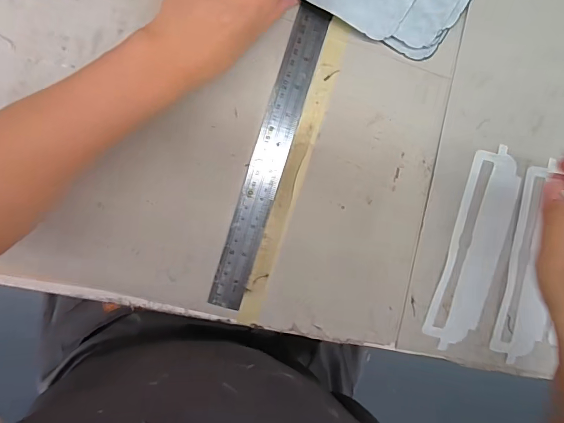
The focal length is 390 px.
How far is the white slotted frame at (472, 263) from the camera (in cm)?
36.1
